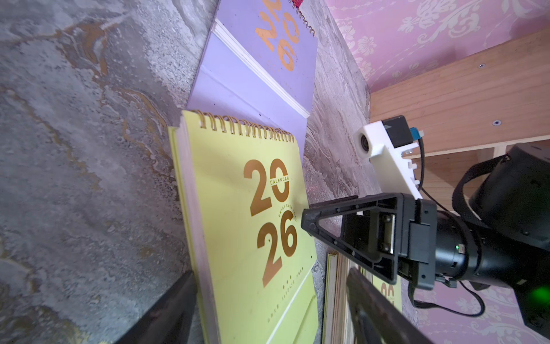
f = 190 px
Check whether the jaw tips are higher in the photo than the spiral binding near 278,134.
no
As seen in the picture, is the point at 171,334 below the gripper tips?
yes
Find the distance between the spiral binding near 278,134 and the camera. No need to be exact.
~19 centimetres
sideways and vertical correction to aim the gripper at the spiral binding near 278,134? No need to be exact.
right 1 centimetre, up 3 centimetres
